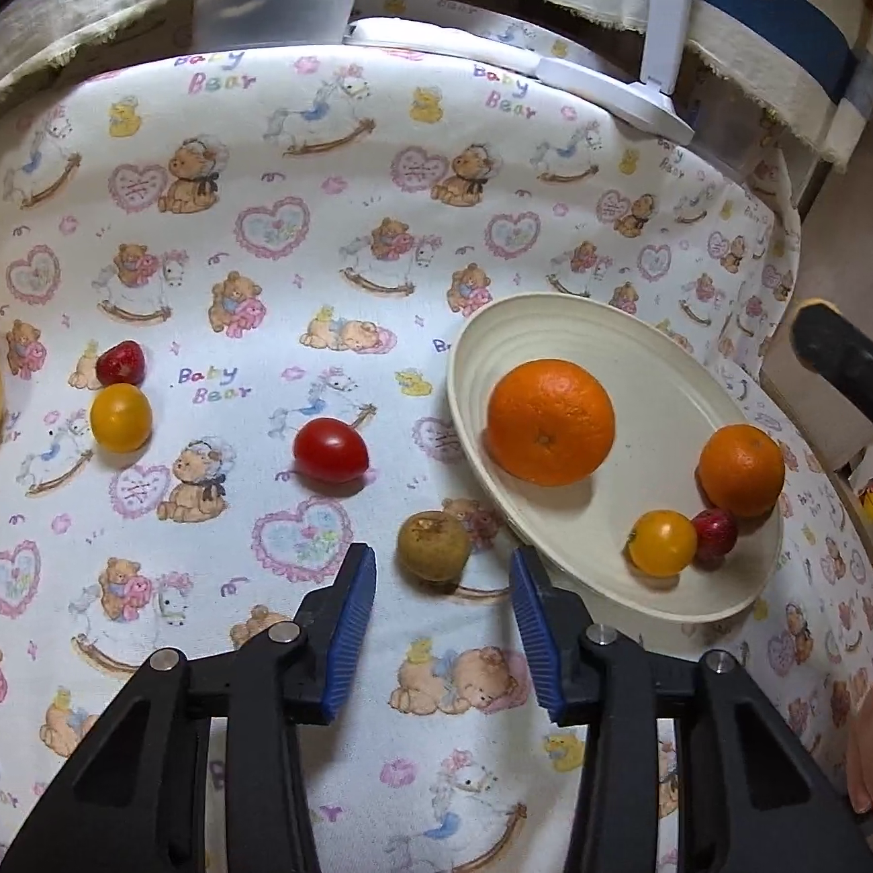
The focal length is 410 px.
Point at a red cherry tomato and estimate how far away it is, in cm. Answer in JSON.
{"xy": [327, 450], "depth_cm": 14.2}
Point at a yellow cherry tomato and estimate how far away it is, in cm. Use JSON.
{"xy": [122, 420], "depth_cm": 12.5}
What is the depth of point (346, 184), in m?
0.16
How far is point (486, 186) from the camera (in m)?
0.18
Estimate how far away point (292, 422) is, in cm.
16.7
